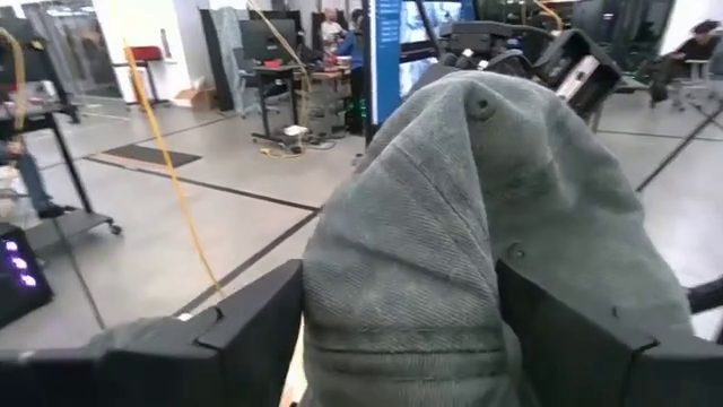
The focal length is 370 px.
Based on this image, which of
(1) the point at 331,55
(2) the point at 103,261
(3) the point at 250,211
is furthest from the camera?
(1) the point at 331,55

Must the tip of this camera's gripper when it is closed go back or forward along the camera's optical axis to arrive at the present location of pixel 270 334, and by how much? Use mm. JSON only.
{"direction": "back", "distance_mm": 31}

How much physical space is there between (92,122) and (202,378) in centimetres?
635.3

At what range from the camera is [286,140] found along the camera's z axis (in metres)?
4.736

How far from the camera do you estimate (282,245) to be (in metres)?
2.583

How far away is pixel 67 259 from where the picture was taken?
95.68 inches

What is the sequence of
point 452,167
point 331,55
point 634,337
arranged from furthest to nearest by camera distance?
point 331,55, point 452,167, point 634,337

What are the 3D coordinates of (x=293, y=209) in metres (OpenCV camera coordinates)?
(-0.605, 0.019, 3.122)

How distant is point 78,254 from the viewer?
97.19 inches

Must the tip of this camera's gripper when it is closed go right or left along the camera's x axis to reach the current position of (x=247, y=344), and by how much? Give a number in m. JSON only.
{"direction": "left", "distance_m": 0.032}

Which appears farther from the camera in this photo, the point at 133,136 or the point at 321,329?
the point at 133,136

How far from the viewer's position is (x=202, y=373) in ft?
0.176

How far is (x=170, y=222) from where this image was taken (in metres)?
2.878

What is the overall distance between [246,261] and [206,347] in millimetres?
2491

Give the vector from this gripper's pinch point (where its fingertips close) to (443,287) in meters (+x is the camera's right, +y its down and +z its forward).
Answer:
(0.010, 0.002, -0.015)

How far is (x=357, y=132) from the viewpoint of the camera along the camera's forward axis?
17.782ft

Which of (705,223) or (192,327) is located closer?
(192,327)

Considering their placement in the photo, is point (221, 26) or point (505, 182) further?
point (221, 26)

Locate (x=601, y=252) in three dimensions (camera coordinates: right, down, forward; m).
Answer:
(0.080, 0.015, 0.122)

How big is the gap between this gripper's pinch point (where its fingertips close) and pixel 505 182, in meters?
0.045

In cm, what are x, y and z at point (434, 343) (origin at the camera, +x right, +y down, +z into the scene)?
(1.7, 3.3, 9.0)

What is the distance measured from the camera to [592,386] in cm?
6.8

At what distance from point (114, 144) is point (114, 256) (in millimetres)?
2597

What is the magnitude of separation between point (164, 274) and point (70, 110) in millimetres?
1239

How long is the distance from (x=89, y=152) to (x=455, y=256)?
5.170 meters

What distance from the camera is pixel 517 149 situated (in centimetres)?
11.1

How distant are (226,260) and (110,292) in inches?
26.08
